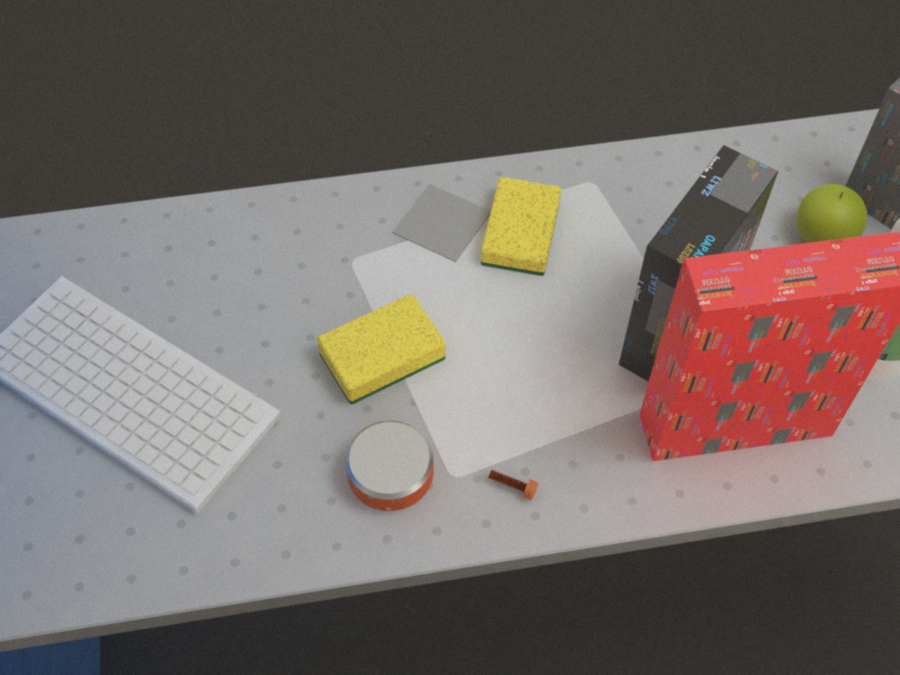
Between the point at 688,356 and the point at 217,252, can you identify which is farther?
the point at 217,252

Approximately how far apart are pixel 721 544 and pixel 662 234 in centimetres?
84.5

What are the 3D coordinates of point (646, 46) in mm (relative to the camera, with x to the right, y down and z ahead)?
(397, -586, 2350)

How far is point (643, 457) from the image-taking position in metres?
1.16

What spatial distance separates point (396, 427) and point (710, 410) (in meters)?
0.30

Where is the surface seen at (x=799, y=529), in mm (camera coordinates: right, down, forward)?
(533, 293, 1776)

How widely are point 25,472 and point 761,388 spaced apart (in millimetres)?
712

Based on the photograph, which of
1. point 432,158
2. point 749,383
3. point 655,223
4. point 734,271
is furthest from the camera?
point 432,158

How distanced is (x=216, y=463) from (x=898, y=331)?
0.68m

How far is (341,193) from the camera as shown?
1.34 m

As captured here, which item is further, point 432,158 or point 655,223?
point 432,158

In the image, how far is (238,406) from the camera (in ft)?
3.84

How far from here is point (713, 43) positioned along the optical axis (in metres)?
2.36

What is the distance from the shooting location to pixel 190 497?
1.12 metres

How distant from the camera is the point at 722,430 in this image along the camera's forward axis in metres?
1.12

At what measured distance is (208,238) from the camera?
1.31 metres

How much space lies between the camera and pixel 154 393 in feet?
3.86
